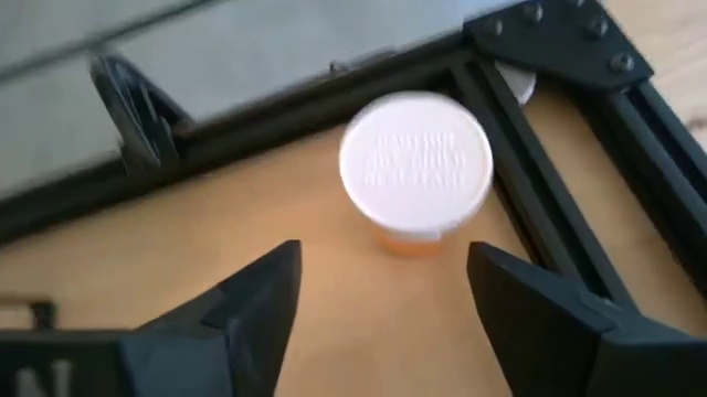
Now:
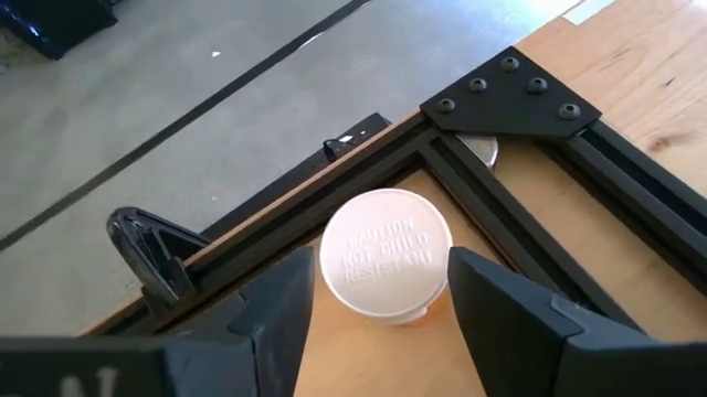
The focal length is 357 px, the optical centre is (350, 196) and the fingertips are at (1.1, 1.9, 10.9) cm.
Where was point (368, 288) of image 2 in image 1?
[385, 194]
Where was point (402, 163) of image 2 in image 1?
[430, 79]
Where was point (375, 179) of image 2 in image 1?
[400, 86]
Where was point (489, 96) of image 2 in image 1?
[542, 29]
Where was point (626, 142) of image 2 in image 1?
[670, 109]
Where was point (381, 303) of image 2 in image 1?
[394, 213]
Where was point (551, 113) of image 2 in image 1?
[603, 61]
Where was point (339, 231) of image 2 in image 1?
[371, 127]
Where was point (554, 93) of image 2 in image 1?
[610, 40]
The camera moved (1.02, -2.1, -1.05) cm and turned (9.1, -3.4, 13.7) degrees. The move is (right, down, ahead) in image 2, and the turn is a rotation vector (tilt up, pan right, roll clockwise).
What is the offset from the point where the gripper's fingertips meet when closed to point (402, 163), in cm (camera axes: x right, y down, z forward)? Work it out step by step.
Same point in image 1: (430, 79)
Lens distortion: small
Without the rotation = (430, 79) rotated by (-9.1, 3.4, -13.7) degrees = (426, 120)
Disparity in y = 120 - 163 = -43 px
Pixels from centre = 120 - 196 = -76 px
Depth = (focal length * move down - pixels from centre * move ahead) / disparity = (357 * (-2.1) - (-76) * (-1.05)) / (-43) = (-749.7 - 79.8) / (-43) = -829.5 / (-43) = 19.3 cm
Right of the camera = (x - centre x) * depth / focal length = (402 - 350) * 19.3 / 357 = 2.8 cm
Down from the camera = (y - centre y) * depth / focal length = (163 - 196) * 19.3 / 357 = -1.8 cm
Offset = (right, down, depth) - fingertips = (2.8, -1.8, 19.3) - (1.1, 1.9, 10.9) = (1.7, -3.7, 8.4) cm
Between the fingers? no
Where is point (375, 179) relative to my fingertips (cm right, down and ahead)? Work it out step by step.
Same point in image 1: (400, 86)
Lens distortion: small
Without the rotation = (400, 86) rotated by (-9.1, 3.4, -13.7) degrees = (399, 134)
Disparity in y = 134 - 179 = -45 px
Pixels from centre = 134 - 196 = -62 px
Depth = (focal length * move down - pixels from centre * move ahead) / disparity = (357 * (-2.1) - (-62) * (-1.05)) / (-45) = (-749.7 - 65.1) / (-45) = -814.8 / (-45) = 18.1 cm
Right of the camera = (x - centre x) * depth / focal length = (375 - 350) * 18.1 / 357 = 1.3 cm
Down from the camera = (y - centre y) * depth / focal length = (179 - 196) * 18.1 / 357 = -0.9 cm
Offset = (right, down, depth) - fingertips = (1.3, -0.9, 18.1) - (1.1, 1.9, 10.9) = (0.2, -2.8, 7.2) cm
Between the fingers? no
